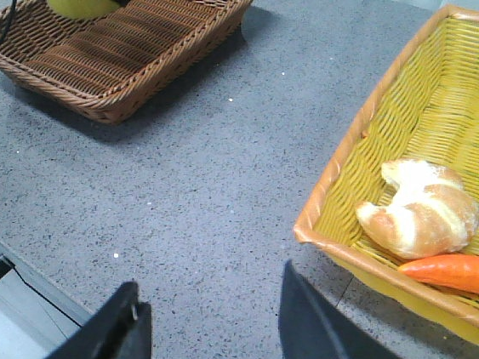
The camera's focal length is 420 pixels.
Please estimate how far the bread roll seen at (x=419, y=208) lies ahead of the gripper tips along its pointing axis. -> 19.8 cm
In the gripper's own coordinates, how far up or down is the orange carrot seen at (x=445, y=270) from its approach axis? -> down: 8.8 cm
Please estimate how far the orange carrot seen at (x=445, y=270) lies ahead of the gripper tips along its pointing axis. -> 17.0 cm
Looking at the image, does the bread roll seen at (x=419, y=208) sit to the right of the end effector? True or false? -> true
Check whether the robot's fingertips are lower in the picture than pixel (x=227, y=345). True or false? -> false
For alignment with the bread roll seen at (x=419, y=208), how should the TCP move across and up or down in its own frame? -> right: 15.8 cm, down: 5.1 cm
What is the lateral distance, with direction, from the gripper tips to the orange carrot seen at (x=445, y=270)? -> right: 17.0 cm
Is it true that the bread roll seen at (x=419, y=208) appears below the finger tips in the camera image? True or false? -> false
